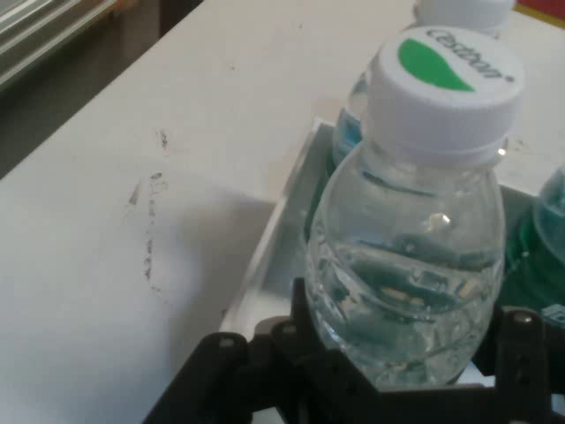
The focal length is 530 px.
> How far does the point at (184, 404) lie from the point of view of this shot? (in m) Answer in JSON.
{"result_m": 0.108}
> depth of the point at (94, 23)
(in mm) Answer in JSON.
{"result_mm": 619}
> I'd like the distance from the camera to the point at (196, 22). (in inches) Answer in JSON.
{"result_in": 18.7}
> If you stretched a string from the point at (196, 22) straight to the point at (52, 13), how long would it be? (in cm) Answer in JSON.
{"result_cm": 17.3}
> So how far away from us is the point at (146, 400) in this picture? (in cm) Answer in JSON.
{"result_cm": 26.0}
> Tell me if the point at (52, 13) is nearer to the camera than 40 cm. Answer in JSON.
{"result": false}
